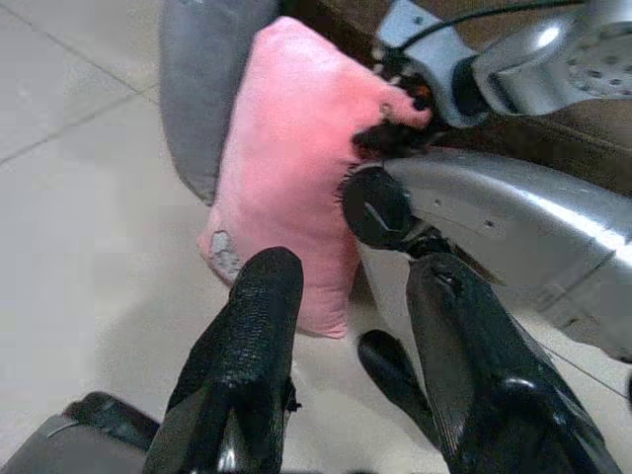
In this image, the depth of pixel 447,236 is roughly 36 cm.
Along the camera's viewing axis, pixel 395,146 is 39 cm out.
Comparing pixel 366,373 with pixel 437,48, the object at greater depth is pixel 366,373.
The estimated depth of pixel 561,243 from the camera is 27 cm.
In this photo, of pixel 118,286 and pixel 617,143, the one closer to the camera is pixel 617,143.
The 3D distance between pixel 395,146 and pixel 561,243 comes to 17 cm.
